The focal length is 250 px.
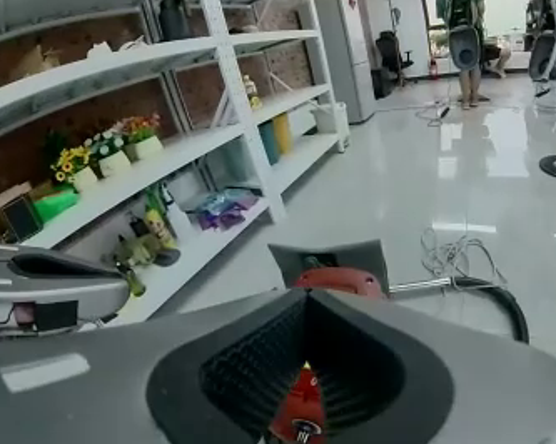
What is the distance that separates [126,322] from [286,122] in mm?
1549

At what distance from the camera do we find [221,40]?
0.95 m

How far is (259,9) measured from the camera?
1.74m

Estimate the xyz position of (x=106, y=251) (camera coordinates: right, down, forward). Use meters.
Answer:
(-0.944, 0.187, 1.298)

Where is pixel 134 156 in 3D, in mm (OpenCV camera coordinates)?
(-661, -277, 1063)

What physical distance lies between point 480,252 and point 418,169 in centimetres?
81.0

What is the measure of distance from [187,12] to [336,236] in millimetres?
1206

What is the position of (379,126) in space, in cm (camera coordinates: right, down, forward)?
(107.6, -100.3, 239.0)

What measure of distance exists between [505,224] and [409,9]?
16.504 ft

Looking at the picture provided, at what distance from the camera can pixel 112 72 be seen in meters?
0.76

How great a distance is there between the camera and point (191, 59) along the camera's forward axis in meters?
1.30

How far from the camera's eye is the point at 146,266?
1118mm

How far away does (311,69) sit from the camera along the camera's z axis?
8.560ft

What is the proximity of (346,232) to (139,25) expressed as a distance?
171.5 centimetres

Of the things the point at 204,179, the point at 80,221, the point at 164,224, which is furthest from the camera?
the point at 204,179

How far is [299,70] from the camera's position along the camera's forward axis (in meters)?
2.47

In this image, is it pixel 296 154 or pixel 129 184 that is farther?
pixel 296 154

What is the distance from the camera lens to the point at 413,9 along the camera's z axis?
3313mm

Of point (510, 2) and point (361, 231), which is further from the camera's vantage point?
point (510, 2)

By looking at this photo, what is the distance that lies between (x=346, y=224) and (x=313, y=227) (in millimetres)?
176

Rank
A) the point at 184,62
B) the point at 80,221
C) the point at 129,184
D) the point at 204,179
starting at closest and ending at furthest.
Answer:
the point at 80,221
the point at 129,184
the point at 184,62
the point at 204,179

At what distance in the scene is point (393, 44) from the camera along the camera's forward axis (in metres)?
3.62

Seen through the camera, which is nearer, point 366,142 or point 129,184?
point 129,184
